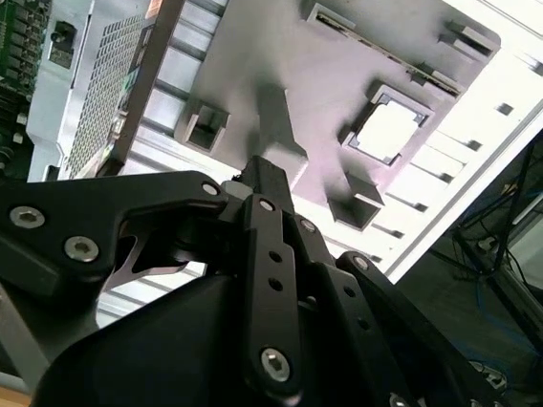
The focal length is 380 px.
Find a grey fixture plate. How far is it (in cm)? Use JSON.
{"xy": [266, 43], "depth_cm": 31.8}
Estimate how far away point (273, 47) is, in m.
0.319
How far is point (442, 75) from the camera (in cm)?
30.0
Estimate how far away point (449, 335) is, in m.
1.714
